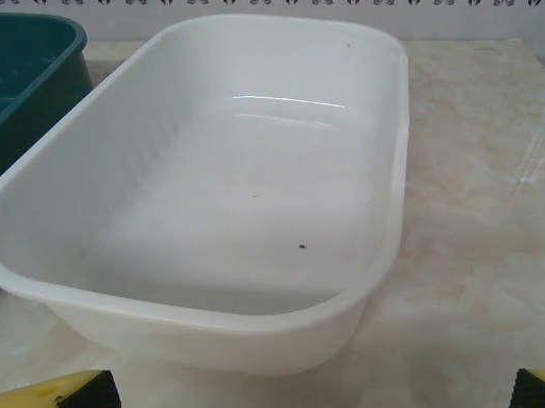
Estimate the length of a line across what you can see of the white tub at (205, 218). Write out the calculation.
Physical size ~ 16.2 cm
Opposite edges: (3, 175), (402, 205)
Apparent size = sqrt((402 - 3)**2 + (205 - 175)**2) = 400 px
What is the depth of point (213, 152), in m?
0.28
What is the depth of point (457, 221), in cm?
24.7
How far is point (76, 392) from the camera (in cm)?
7.8
